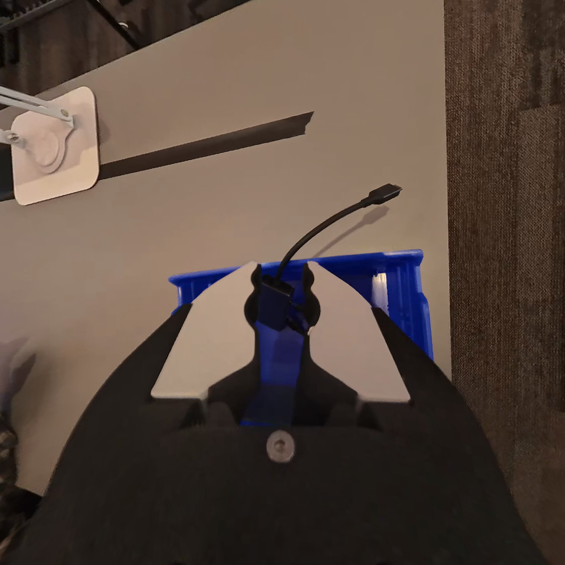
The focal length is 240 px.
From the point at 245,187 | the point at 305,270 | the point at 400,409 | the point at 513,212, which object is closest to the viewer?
the point at 400,409

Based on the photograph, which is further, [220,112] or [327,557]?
[220,112]

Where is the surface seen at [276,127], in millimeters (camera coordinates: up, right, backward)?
(192, -7, -293)

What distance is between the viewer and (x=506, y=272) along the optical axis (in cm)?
82.3

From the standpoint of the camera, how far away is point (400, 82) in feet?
0.818

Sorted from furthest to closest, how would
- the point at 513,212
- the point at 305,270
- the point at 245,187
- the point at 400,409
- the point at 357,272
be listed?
the point at 513,212
the point at 245,187
the point at 357,272
the point at 305,270
the point at 400,409

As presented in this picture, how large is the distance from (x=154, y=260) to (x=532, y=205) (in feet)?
3.752

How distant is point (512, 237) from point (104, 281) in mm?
1174

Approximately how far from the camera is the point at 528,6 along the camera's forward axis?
0.785 metres

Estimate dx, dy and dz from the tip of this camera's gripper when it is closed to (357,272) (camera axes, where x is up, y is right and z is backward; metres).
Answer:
(0.001, 0.076, -0.095)

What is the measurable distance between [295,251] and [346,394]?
0.136 metres

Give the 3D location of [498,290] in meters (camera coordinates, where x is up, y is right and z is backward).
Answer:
(-0.026, 0.756, -0.831)

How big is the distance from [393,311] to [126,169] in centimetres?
43.3

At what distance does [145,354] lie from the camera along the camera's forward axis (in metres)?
0.072

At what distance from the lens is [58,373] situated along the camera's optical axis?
0.436 meters

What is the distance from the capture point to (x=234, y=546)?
37 mm

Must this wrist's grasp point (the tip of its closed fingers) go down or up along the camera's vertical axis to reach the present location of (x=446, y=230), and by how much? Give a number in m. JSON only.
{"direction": "up", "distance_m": 0.043}

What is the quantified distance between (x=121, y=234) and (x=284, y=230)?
273mm

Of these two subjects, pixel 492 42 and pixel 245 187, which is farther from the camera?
pixel 492 42

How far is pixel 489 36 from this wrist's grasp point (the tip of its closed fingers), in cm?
129.6

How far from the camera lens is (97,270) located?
39.7 cm

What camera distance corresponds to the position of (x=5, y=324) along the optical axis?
48.4cm

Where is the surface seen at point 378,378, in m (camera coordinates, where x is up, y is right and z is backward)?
(-0.027, 0.027, -0.068)

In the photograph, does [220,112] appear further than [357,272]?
Yes

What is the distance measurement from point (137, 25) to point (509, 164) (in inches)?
75.88

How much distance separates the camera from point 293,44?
284mm

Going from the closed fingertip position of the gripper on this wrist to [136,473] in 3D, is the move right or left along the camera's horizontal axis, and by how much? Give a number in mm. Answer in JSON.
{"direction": "left", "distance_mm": 28}
